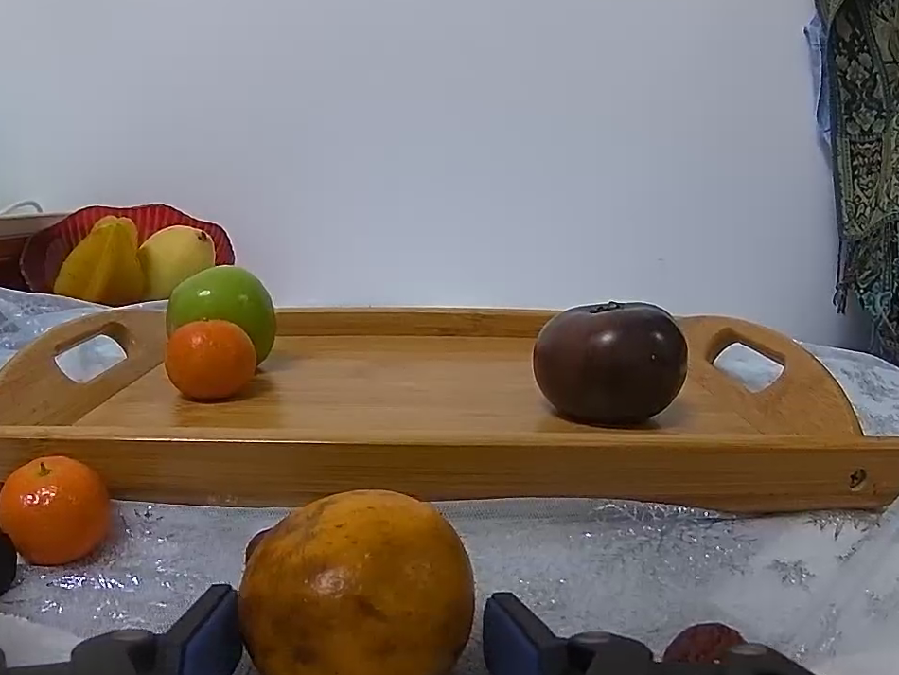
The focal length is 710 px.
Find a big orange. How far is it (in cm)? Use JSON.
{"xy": [358, 600], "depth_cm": 11.7}
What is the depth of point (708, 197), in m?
0.70
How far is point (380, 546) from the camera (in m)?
0.12
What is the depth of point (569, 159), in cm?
71.0
